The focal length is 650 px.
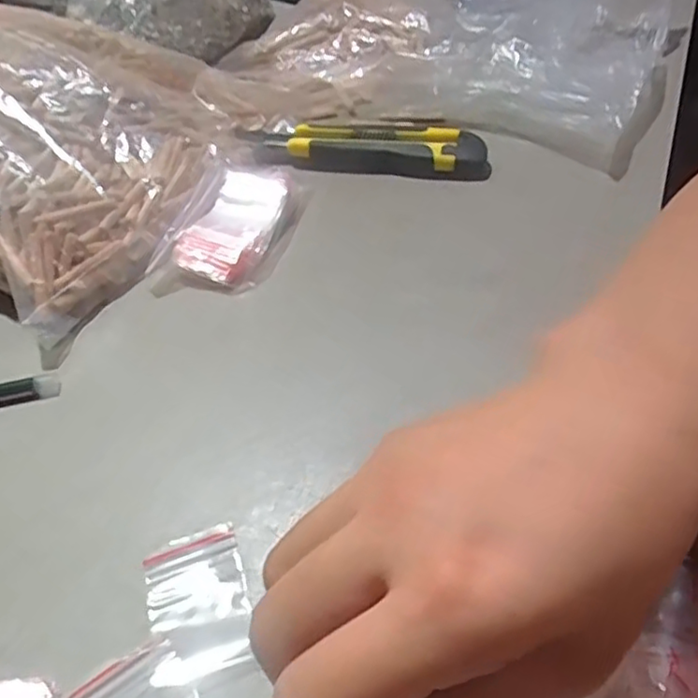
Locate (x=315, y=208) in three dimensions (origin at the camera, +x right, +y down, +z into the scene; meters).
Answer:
(-0.023, -0.096, 0.443)

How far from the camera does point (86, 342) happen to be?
14.57 inches

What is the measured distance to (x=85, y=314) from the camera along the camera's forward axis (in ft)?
1.263

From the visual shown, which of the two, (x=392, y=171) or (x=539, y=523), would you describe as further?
(x=392, y=171)

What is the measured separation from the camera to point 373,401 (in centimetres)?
32.6

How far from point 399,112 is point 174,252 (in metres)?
0.224

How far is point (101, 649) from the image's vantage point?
0.250 metres

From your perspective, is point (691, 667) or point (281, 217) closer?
point (691, 667)

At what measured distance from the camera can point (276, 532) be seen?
277 mm

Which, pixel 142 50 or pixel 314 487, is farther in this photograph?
pixel 142 50

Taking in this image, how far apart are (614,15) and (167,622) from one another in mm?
617

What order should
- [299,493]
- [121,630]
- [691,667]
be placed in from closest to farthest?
[121,630]
[299,493]
[691,667]

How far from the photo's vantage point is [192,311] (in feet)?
1.261

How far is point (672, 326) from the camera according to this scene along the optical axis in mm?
200

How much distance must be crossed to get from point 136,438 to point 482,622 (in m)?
0.232

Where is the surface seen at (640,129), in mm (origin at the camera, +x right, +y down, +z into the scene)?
(209, -157, 465)

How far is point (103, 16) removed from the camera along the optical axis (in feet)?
1.903

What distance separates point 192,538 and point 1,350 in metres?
0.180

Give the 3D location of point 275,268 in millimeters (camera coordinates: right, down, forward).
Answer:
(-45, -50, 401)

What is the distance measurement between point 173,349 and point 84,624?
152 millimetres

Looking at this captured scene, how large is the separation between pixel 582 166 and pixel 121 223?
12.16 inches

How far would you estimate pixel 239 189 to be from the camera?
1.415ft

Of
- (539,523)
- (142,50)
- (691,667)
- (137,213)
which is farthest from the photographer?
(142,50)
